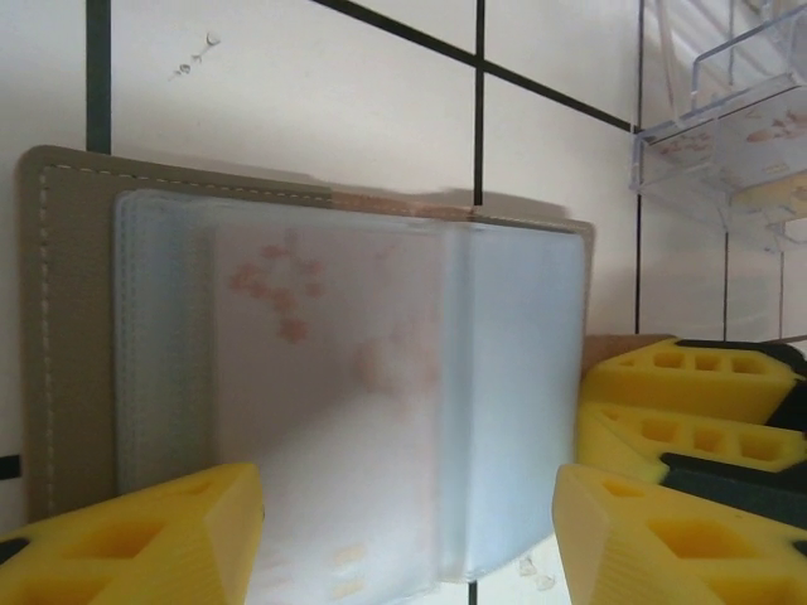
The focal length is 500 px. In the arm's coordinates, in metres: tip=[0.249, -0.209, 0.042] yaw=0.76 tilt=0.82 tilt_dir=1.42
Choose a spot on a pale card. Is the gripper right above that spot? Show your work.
Pale card: pixel (284, 290)
Where the gripper would land: (345, 459)
Error right in the picture: about -0.016 m
Error up in the picture: about 0.037 m
Picture right, in the arm's axes = (cos(yaw), sin(yaw)) = (cos(0.76), sin(0.76)) = (0.725, 0.689)
Picture up, in the arm's axes = (-sin(yaw), cos(yaw)) = (-0.689, 0.725)
Move = error right * picture right + error up * picture up = -0.016 * (0.725, 0.689) + 0.037 * (-0.689, 0.725) = (-0.037, 0.016) m
Target = tip + move = (0.249, -0.209) + (-0.037, 0.016) = (0.212, -0.193) m
Length of the move = sqrt((-0.037)^2 + 0.016^2) = 0.040 m
Lined up (within 0.02 m)? 0.040 >= 0.02, so no
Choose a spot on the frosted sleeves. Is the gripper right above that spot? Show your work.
Frosted sleeves: pixel (505, 378)
Where the gripper would land: (345, 459)
Error right in the picture: about 0.052 m
Error up in the picture: about 0.013 m
Picture right, in the arm's axes = (cos(yaw), sin(yaw)) = (cos(0.76), sin(0.76)) = (0.725, 0.689)
Picture up, in the arm's axes = (-sin(yaw), cos(yaw)) = (-0.689, 0.725)
Move = error right * picture right + error up * picture up = 0.052 * (0.725, 0.689) + 0.013 * (-0.689, 0.725) = (0.029, 0.045) m
Target = tip + move = (0.249, -0.209) + (0.029, 0.045) = (0.278, -0.164) m
Length of the move = sqrt(0.029^2 + 0.045^2) = 0.054 m
Lined up (within 0.02 m)? 0.054 >= 0.02, so no
